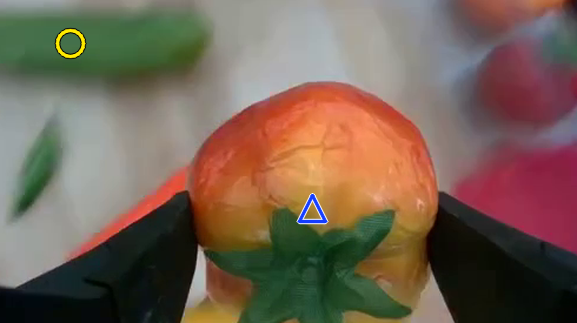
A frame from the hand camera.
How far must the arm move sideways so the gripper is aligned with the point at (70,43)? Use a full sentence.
Relative to the jaws, the side-to-side position of the point at (70,43) is 133 millimeters to the left.
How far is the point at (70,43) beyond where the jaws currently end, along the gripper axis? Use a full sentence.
To be level with the point at (70,43), the gripper must still advance 140 millimeters.
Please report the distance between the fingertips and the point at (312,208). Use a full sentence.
Right now, the point at (312,208) is 23 millimeters from the gripper tips.
